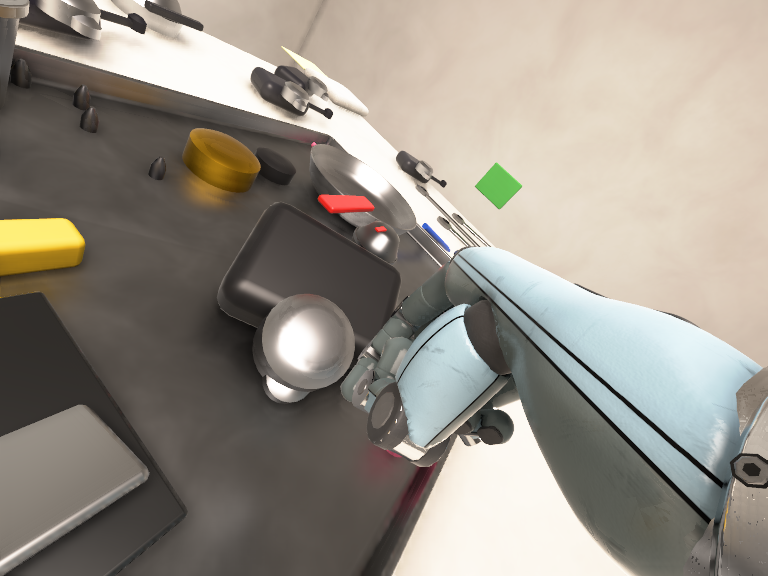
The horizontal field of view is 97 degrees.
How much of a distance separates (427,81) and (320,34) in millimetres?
937

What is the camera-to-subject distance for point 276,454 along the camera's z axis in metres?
0.242

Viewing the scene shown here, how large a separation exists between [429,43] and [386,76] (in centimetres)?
33.3

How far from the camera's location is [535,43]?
1870 mm

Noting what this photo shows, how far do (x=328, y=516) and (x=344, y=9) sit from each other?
2.956m

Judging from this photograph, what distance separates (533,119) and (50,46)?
2105 millimetres

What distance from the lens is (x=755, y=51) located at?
4.938 ft

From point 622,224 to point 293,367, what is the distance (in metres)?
2.166

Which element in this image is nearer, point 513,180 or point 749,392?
point 749,392

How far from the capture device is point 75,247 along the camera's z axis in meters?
0.231

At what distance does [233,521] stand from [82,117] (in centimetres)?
39.9

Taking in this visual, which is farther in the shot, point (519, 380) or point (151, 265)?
point (151, 265)

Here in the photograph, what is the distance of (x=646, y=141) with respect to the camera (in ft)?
5.714

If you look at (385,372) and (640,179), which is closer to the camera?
(385,372)

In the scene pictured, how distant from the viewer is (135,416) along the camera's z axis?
0.207m

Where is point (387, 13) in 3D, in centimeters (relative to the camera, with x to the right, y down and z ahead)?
(2.3, -178.5, 220.2)

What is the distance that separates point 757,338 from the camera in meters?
1.706

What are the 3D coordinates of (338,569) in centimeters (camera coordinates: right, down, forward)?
(-2.9, 18.1, 21.7)

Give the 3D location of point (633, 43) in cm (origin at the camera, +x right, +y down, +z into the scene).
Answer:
(124.2, -121.7, 168.5)

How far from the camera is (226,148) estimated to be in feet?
1.380

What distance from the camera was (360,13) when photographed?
2284 mm

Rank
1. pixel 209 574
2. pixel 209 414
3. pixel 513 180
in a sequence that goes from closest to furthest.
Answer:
1. pixel 209 574
2. pixel 209 414
3. pixel 513 180

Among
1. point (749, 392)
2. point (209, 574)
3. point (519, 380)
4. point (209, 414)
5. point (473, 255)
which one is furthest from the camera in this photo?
point (209, 414)
